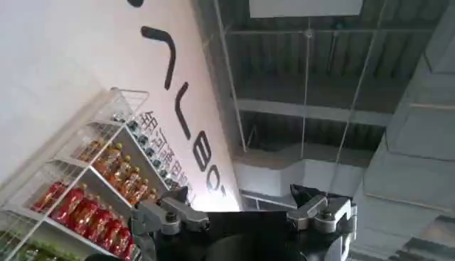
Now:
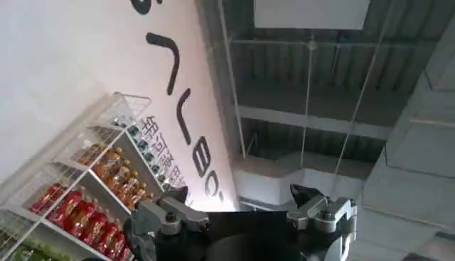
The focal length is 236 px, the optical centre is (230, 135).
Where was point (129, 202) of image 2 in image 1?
[132, 198]
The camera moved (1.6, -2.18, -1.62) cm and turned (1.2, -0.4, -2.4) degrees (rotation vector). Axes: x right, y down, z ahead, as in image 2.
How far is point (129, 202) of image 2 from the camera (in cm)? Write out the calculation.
Match in image 1: (132, 198)
Lens distortion: small
With the camera's turn undone = (132, 198) rotated by (-1.2, 0.4, 2.4) degrees = (131, 199)
Disparity in y = 199 − 202 = -3 px, too small to triangulate
Depth by eye ≈ 149.3 cm
